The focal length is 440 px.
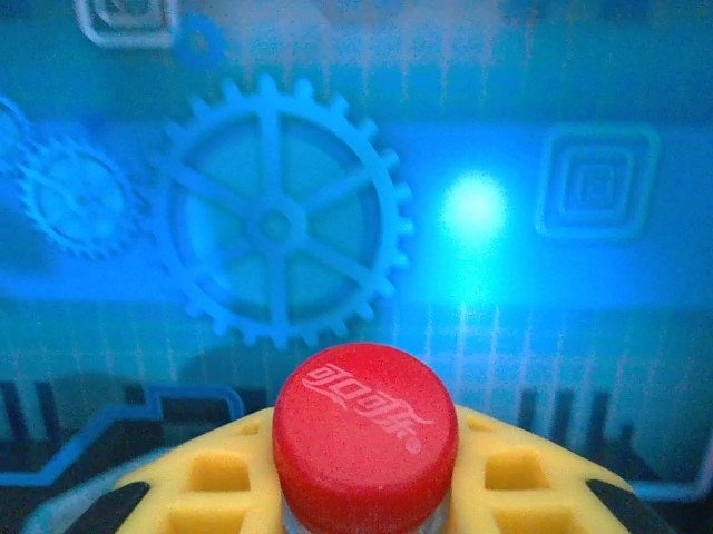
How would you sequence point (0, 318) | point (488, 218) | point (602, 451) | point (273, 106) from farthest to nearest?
point (602, 451) > point (0, 318) > point (488, 218) > point (273, 106)

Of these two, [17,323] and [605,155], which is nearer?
[605,155]

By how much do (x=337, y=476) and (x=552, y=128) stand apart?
1.433 feet

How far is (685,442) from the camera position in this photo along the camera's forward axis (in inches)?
20.79

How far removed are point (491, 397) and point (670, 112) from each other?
34.9 cm

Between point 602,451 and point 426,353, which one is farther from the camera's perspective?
point 602,451

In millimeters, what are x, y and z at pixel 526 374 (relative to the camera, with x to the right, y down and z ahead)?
(196, 120, 506)

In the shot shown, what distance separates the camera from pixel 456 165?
436 mm

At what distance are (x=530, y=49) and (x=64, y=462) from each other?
72.2 cm

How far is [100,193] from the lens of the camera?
1.481 ft

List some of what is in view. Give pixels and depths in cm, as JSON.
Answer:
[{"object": "red-capped bottle", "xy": [364, 427], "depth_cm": 7.6}]

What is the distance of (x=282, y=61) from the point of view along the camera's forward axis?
1.347 ft

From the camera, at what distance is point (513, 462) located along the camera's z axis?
7.0cm

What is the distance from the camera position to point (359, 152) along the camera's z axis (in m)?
0.44

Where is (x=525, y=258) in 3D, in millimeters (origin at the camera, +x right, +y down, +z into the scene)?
(178, -14, 463)

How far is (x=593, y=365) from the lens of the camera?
1.640 feet

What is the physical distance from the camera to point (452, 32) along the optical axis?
1.310 ft

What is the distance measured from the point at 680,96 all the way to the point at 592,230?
0.474 ft
